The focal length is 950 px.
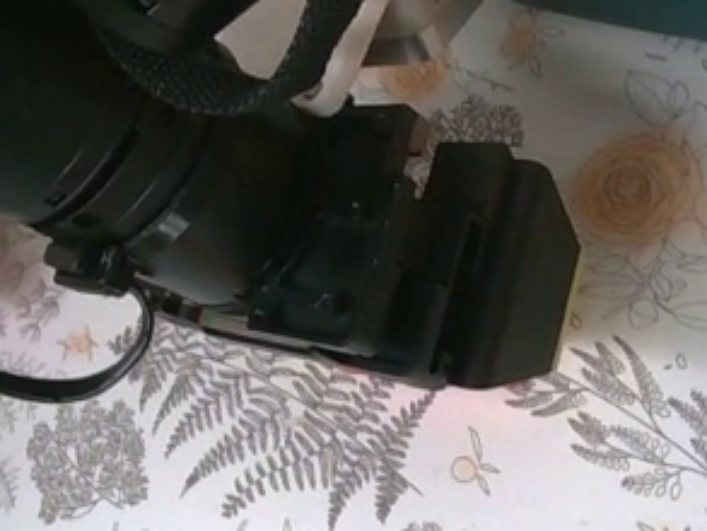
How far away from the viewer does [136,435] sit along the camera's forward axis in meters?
0.374

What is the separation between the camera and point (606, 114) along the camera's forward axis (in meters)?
0.319

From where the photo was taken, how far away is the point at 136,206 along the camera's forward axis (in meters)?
0.192

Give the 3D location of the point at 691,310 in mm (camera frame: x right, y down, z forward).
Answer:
(99, 13, 280)

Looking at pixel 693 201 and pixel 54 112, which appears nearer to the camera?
pixel 54 112

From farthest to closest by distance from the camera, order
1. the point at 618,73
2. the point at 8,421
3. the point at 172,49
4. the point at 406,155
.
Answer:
1. the point at 8,421
2. the point at 618,73
3. the point at 406,155
4. the point at 172,49

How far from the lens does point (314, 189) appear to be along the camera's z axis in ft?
0.731

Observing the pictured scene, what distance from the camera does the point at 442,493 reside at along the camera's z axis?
29.9cm

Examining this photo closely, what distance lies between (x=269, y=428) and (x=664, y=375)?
140mm

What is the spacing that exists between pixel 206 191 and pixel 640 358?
15.0cm

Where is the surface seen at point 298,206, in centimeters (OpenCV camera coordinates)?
(-1.3, -1.4, 21.9)

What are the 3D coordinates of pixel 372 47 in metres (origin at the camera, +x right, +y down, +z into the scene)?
(0.005, -0.058, 0.250)

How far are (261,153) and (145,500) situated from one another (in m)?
0.198

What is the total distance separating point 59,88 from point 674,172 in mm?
202

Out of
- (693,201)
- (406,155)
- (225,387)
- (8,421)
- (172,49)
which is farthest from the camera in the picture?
(8,421)

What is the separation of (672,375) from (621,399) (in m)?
0.016

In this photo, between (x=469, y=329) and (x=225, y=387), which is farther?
(x=225, y=387)

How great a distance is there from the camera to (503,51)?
0.351 meters

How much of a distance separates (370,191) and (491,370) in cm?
5.2

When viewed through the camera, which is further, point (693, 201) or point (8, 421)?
point (8, 421)

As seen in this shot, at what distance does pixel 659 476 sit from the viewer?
0.268 metres

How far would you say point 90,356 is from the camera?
0.404 meters

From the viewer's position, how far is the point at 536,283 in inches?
9.48
